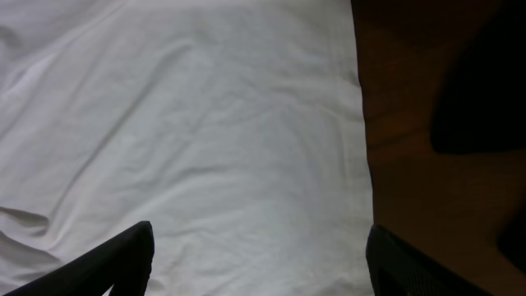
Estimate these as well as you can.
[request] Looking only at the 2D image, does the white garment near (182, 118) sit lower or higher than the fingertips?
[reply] higher
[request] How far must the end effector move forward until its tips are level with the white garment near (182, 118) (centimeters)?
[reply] 18.1
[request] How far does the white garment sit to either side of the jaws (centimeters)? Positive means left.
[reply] 7.9
